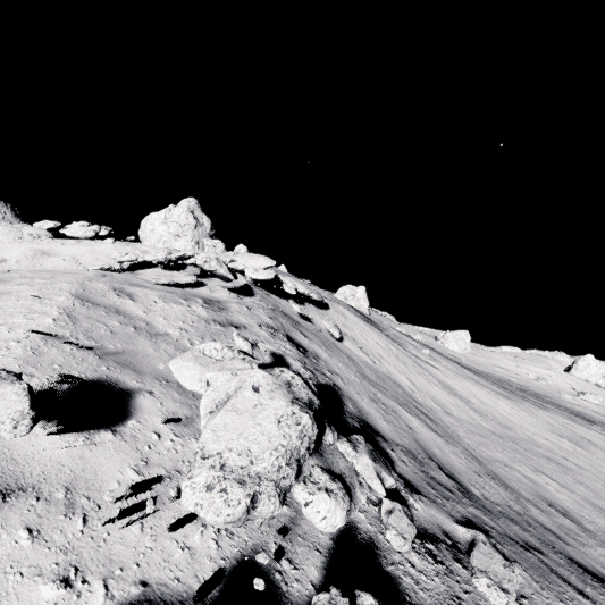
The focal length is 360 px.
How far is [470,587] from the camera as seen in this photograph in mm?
3767

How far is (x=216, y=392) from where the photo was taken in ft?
11.1

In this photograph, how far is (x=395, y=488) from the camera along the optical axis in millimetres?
4815

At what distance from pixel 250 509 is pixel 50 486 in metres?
1.47

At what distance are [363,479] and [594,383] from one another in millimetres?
49546

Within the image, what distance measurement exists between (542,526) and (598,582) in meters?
1.32

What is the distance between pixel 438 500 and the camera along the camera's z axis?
208 inches

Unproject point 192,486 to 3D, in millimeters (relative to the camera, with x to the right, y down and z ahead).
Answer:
(-751, 1248, 2402)

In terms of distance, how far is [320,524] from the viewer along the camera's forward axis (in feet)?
9.34

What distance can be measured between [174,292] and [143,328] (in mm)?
2578

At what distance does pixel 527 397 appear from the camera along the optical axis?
81.4 ft

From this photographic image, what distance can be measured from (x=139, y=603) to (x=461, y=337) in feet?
137

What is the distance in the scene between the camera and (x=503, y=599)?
3.73 metres

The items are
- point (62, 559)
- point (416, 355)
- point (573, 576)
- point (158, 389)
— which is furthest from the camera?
point (416, 355)

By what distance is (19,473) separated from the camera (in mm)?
2494

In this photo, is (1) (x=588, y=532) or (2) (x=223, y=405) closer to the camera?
(2) (x=223, y=405)

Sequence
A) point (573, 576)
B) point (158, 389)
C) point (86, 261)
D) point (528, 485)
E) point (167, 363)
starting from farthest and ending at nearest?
point (86, 261), point (528, 485), point (573, 576), point (167, 363), point (158, 389)

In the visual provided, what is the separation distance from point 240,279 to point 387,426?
21.1 feet

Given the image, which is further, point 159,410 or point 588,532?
point 588,532

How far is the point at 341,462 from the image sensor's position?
3.67 meters

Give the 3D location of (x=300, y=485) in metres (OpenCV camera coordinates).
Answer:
(-0.03, 1.47, 2.90)

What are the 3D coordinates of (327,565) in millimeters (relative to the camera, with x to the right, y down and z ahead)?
(206, 2268, 3098)

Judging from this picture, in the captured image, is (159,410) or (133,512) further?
(159,410)
